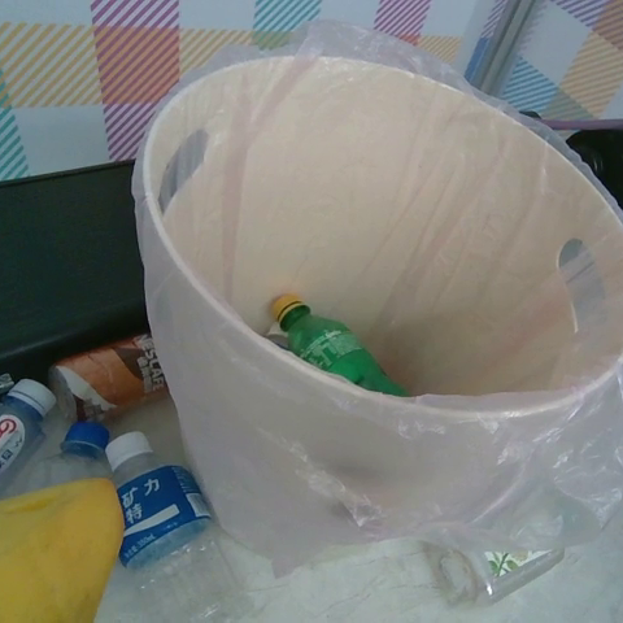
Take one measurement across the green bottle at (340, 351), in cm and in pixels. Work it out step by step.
Real size ≈ 14.3 cm
Edges: (271, 311), (402, 388)
Apparent size = √((402 - 271)² + (388 - 311)²) = 152 px
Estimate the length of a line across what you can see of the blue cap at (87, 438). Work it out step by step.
Real size ≈ 3.0 cm
Edges: (65, 438), (108, 438)
Apparent size = 108 - 65 = 43 px
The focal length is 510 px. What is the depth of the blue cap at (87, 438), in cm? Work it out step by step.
Distance = focal length × real size / apparent size = 510 × 3.0 / 43 = 35.6 cm
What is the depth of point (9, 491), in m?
0.375
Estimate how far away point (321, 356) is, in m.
0.418
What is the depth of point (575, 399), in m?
0.202
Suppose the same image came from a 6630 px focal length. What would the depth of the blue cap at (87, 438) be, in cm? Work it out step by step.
Distance = focal length × real size / apparent size = 6630 × 3.0 / 43 = 462.6 cm
